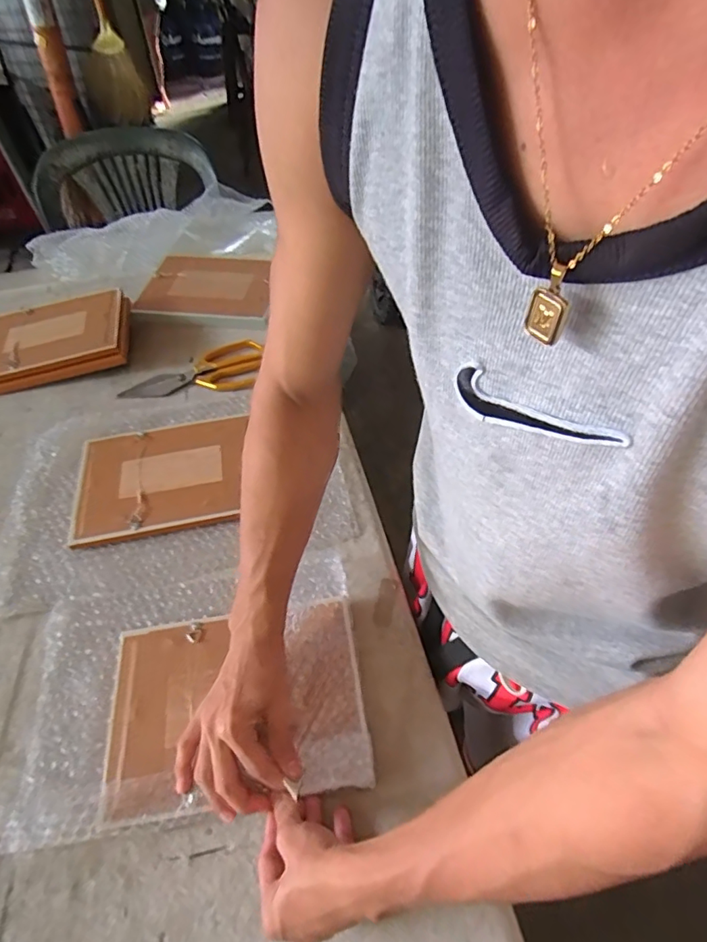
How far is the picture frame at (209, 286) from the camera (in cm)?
88.8
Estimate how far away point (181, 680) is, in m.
0.45
